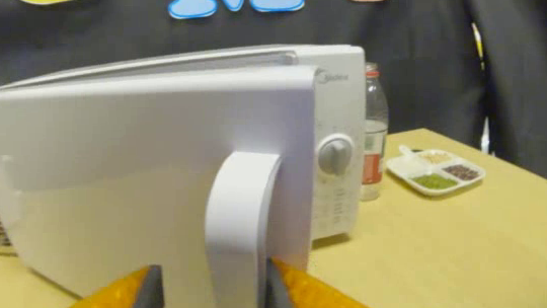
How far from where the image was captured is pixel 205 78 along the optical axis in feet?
0.415

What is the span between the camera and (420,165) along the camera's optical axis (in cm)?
61.5

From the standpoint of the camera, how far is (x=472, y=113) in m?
0.994

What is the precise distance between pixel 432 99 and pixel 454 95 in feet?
0.355

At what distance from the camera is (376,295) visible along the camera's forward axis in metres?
0.321

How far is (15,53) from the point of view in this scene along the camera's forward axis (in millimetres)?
532

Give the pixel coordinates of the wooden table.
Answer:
(488,248)

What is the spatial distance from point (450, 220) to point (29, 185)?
0.534 metres

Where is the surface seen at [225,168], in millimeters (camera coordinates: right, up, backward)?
(-19, -7, -127)

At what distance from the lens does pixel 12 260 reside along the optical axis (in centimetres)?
33.7

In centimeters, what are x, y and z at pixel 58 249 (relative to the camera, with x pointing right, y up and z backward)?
(-18.1, -10.3, -22.7)

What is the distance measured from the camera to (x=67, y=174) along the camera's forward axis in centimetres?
17.3

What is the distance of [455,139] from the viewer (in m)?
0.999

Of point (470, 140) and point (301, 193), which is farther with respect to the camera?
point (470, 140)

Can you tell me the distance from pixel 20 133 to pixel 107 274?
13.6 centimetres

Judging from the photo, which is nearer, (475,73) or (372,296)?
(372,296)

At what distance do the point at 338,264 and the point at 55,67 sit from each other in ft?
2.359

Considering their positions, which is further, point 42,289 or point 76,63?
point 76,63
